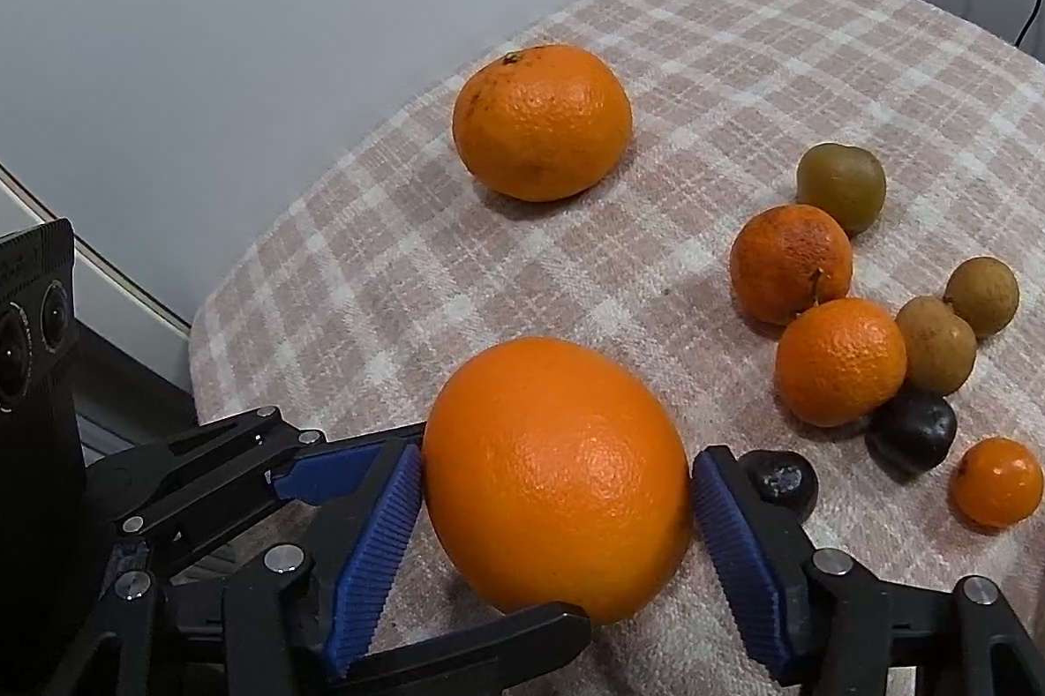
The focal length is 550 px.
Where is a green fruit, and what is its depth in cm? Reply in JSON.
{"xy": [845, 181], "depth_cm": 16.0}
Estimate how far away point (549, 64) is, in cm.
19.5
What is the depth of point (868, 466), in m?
0.132
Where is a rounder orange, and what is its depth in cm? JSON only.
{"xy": [555, 464], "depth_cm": 10.3}
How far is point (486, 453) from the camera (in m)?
0.108
